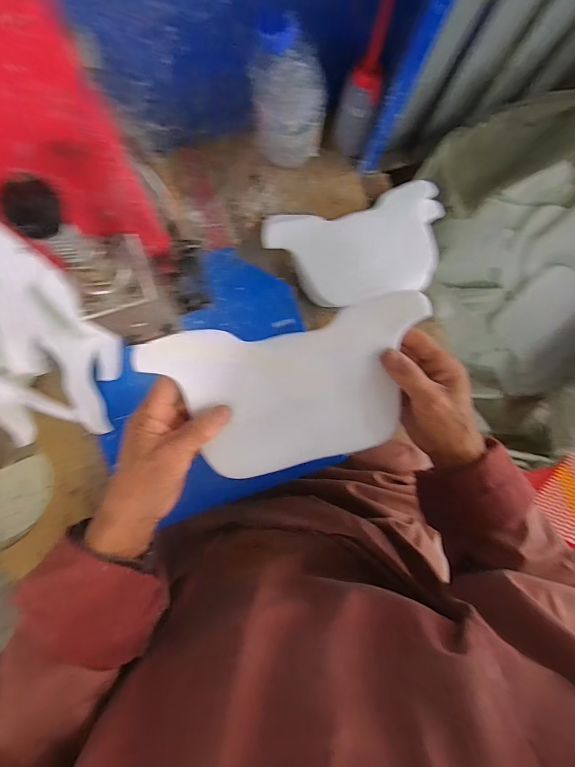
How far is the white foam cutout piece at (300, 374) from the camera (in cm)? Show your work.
Edge pixels: (132, 366), (432, 312)
Physical span ≈ 27.6 cm
Apparent span = √((432 - 132)² + (366 - 312)²) = 305 px
Focal length ≈ 360 px
Distance from the camera = focal length · physical span / apparent span = 360 · 27.6 / 305 = 32.6 cm
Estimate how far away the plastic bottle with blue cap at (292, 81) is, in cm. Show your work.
Edge pixels: (281, 12), (295, 168)
Physical span ≈ 19.3 cm
Apparent span = √((295 - 281)² + (168 - 12)²) = 157 px
Distance from the camera = focal length · physical span / apparent span = 360 · 19.3 / 157 = 44.3 cm
